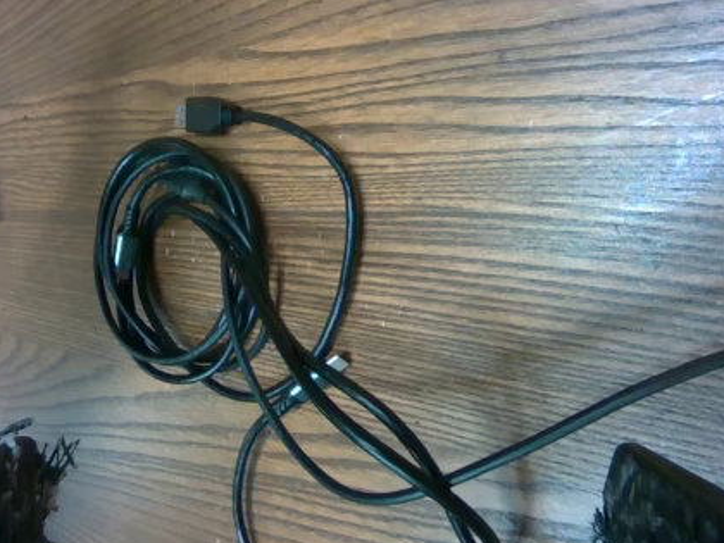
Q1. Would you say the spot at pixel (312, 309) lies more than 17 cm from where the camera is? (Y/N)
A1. Y

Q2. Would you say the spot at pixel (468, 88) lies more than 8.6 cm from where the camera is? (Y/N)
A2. Y

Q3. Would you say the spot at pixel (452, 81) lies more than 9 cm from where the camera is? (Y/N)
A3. Y

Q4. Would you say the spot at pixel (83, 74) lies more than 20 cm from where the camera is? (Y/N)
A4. Y

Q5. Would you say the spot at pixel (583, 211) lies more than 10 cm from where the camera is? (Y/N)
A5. Y

